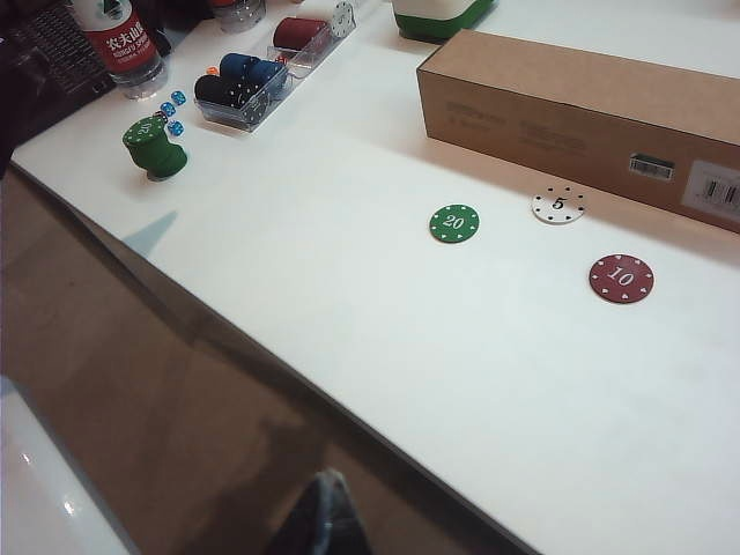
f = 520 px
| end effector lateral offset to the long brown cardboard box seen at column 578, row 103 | Right 14 centimeters. |
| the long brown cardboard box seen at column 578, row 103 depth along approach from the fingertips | 31 centimeters. |
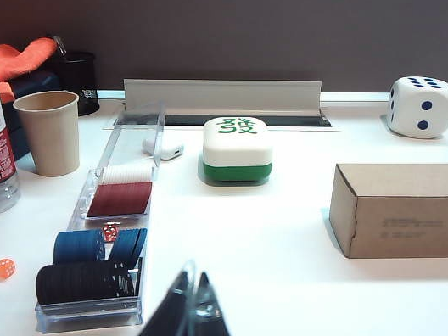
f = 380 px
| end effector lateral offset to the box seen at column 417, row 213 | Right 18 centimeters. |
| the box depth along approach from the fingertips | 20 centimeters. |
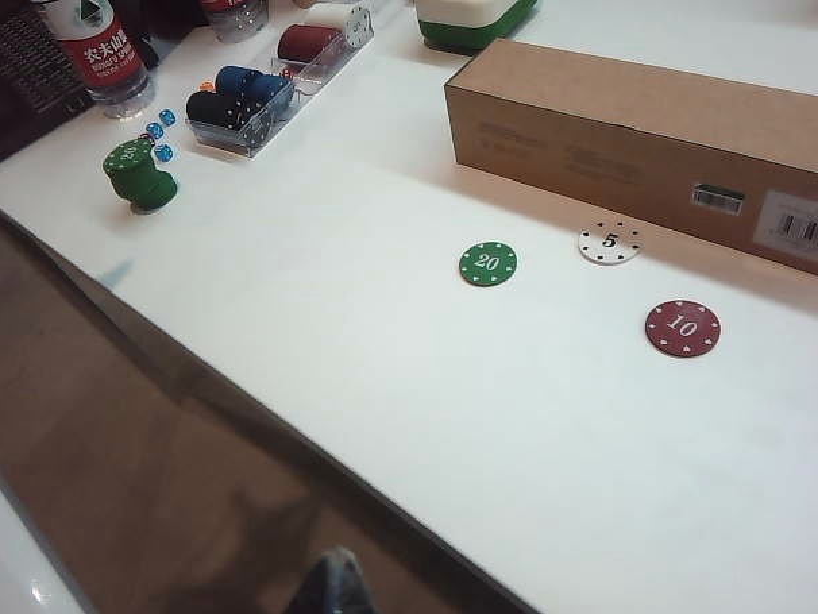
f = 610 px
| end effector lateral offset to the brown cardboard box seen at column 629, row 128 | Right 14 centimeters. |
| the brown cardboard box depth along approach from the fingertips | 31 centimeters. |
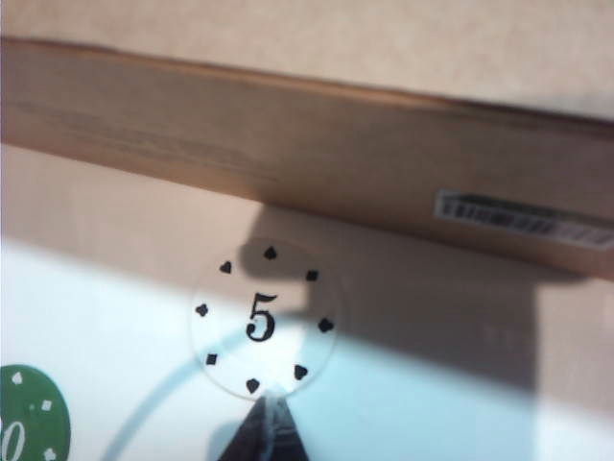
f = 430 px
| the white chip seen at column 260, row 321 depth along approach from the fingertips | 2 centimeters. |
